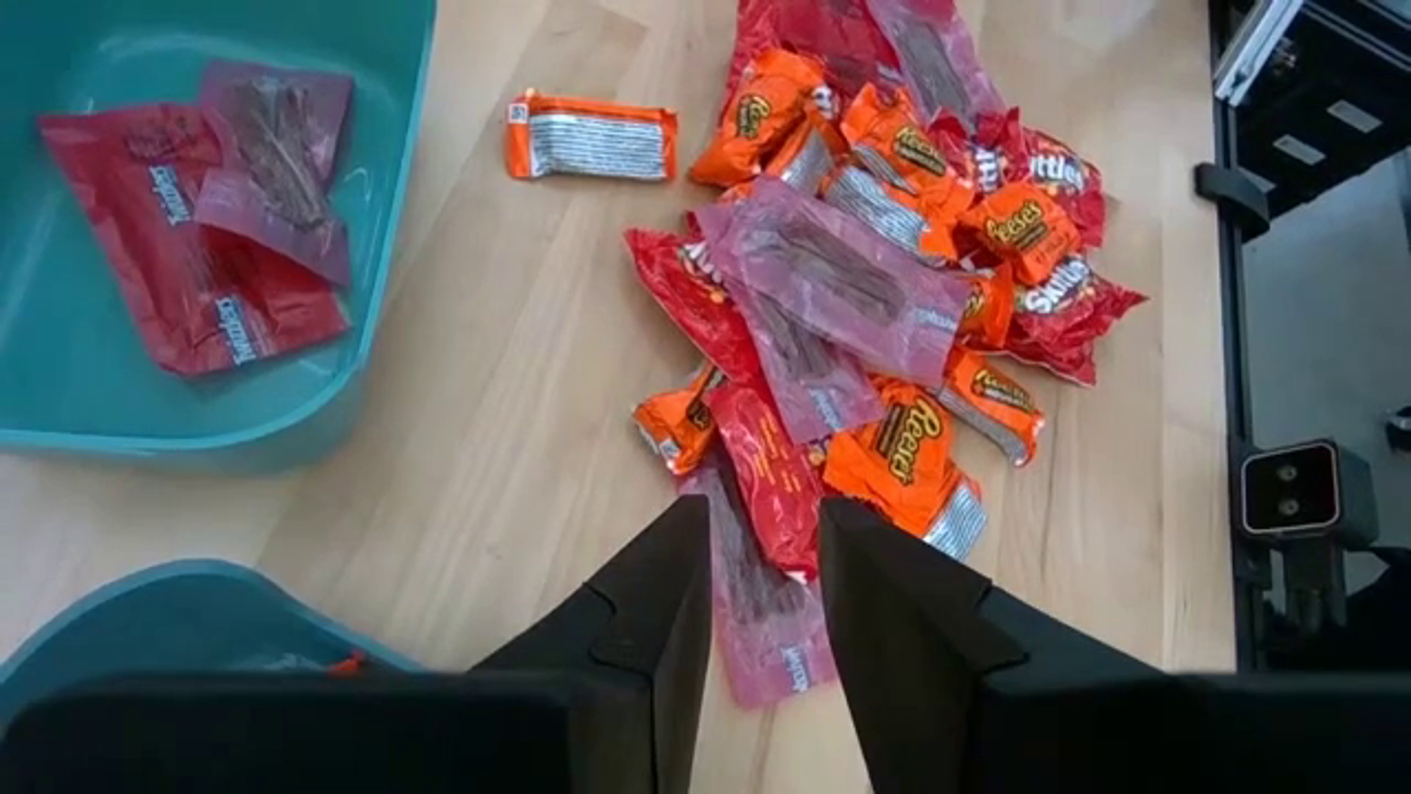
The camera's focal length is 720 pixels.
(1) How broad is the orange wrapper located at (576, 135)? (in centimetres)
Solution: Edge to edge, the orange wrapper located at (576, 135) spans 3.1 centimetres.
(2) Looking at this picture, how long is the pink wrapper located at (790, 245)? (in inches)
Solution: A ruler laid along the pink wrapper located at (790, 245) would read about 4.5 inches.
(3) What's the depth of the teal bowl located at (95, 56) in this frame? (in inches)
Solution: From where the picture was taken, the teal bowl located at (95, 56) is about 10.6 inches away.
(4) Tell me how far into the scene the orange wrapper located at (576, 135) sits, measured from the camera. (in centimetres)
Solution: Seen from the camera, the orange wrapper located at (576, 135) lies at a depth of 31.2 centimetres.
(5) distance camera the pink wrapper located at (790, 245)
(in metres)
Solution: In this image, the depth of the pink wrapper located at (790, 245) is roughly 0.312 metres.
